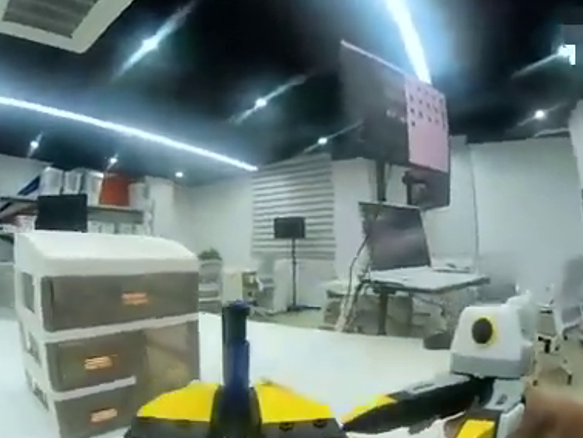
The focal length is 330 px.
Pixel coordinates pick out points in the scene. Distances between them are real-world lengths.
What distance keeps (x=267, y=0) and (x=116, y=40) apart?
1.357 m

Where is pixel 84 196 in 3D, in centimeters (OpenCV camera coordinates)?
(-183.5, -21.8, 248.1)

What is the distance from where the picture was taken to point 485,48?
2523mm

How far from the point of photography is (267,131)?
463.6 cm

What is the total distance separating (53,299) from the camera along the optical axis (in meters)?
0.258

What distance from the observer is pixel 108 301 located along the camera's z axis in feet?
1.029

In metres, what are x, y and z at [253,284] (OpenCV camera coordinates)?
(-0.527, 0.932, 4.546)

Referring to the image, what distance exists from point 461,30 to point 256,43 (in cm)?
194.0

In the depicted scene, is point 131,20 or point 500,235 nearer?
point 131,20

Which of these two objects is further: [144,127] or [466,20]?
[144,127]

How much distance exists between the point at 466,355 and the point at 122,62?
10.935 feet

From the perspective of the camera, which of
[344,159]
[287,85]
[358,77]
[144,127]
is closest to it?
[358,77]

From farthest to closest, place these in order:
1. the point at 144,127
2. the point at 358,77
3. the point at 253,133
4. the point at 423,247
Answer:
the point at 253,133, the point at 144,127, the point at 423,247, the point at 358,77

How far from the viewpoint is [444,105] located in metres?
1.184

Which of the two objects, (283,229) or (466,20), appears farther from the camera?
(283,229)

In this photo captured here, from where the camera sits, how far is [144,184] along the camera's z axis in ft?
18.329

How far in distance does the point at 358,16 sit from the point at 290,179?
3533 millimetres

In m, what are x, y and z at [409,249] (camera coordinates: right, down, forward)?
(0.407, 0.098, 1.063)

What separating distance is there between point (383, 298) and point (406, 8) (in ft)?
6.380

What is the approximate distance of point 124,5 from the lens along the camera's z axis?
1502 millimetres

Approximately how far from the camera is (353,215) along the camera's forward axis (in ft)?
16.948

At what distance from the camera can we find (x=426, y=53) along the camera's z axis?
107.77 inches

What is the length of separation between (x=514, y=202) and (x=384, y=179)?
4.054 m
